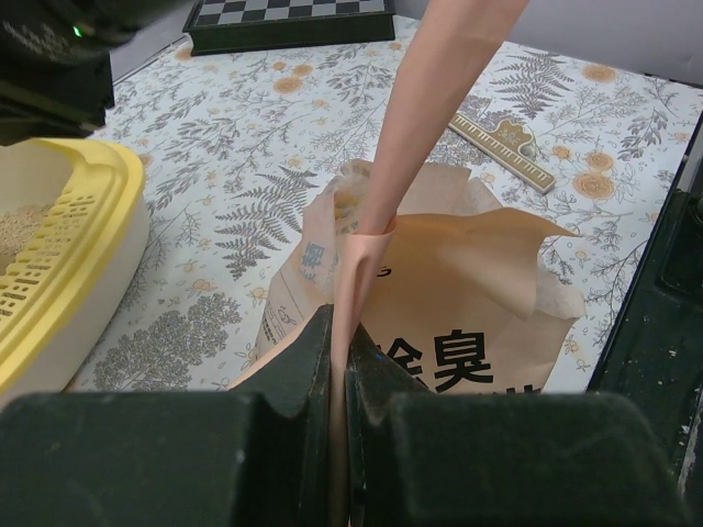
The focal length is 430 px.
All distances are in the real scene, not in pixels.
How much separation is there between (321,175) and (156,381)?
0.879 ft

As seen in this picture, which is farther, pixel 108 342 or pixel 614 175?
pixel 614 175

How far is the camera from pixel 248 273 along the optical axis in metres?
0.41

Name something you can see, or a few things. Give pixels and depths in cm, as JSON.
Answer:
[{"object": "bag", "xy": [461, 318], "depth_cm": 15.4}]

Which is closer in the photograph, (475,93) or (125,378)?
(125,378)

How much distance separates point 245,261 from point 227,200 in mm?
90

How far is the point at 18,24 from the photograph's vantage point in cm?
16.4

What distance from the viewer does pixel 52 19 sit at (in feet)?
0.54

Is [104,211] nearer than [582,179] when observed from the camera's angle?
Yes

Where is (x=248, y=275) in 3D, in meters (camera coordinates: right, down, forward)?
(-0.089, 0.007, 0.407)

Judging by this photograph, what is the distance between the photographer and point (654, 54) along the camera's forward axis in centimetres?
56.6

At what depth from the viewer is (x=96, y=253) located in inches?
12.86

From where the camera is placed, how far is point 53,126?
0.771ft

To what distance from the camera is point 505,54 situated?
59.8 centimetres

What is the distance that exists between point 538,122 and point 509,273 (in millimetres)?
440

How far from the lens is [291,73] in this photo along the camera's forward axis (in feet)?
2.01

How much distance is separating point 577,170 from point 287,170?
314 mm

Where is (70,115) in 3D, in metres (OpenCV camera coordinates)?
(-0.136, -0.076, 0.213)
